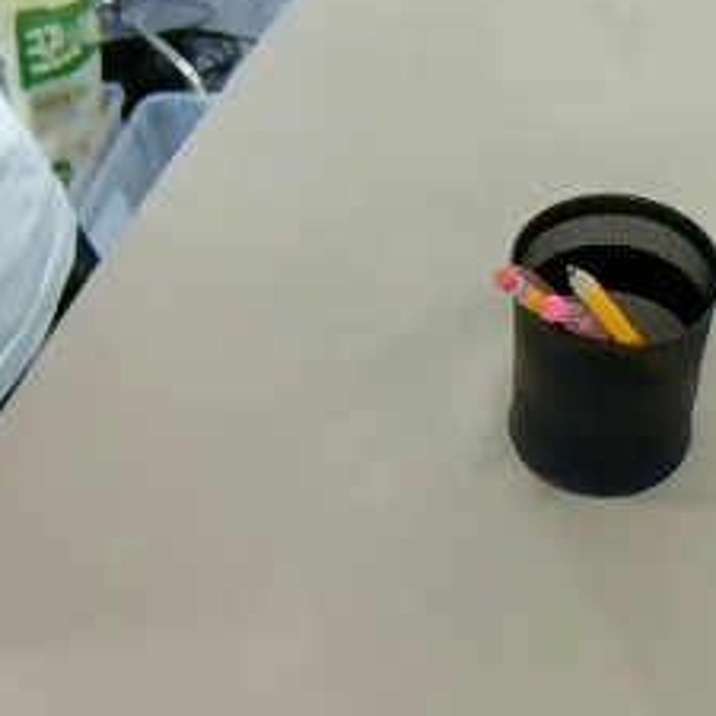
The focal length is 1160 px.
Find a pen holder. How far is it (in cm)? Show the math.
Position in the image: (599, 408)
Opposite edges: (612, 495), (618, 196)
Apparent size = sqrt((618 - 612)**2 + (495 - 196)**2) = 299 px
Actual size ~ 12.6 cm
Distance from the camera = focal length * actual size / apparent size = 1160 * 12.6 / 299 = 48.9 cm
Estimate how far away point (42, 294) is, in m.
0.714
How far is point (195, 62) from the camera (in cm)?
219.8
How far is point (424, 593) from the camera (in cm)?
47.4
